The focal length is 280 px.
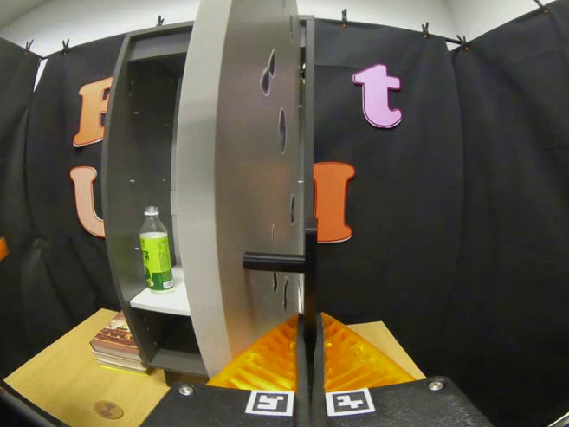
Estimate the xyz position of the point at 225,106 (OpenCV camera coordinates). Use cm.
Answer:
(-2.7, -5.2, 11.2)

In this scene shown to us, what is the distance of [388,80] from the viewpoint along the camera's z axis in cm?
90.3

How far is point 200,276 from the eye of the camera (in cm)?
11.6

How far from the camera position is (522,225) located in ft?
2.13

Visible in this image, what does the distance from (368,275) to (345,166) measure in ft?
1.55

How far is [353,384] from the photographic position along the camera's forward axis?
7.5 centimetres

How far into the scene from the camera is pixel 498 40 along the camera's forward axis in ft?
2.00

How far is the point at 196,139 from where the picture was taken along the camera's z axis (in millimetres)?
106

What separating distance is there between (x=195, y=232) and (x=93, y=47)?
4.021ft

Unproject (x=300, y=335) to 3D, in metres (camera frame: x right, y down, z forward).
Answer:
(0.006, 0.065, 0.119)

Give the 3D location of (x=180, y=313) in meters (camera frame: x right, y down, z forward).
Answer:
(-0.200, 0.219, 0.477)

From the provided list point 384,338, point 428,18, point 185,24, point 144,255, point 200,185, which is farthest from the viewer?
point 428,18

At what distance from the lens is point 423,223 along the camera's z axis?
37.71 inches

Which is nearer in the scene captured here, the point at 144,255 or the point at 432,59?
the point at 144,255

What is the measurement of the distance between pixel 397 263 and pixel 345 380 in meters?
1.00

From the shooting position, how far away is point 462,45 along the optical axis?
2.708ft

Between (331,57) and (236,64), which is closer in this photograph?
(236,64)

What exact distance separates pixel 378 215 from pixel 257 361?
93.9 cm

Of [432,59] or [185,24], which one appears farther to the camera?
[432,59]

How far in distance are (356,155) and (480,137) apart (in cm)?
51.6

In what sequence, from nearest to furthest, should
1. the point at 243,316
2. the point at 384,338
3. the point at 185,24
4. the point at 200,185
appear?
the point at 200,185, the point at 243,316, the point at 185,24, the point at 384,338

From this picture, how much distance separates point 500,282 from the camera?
2.392ft

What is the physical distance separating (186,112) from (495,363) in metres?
1.17
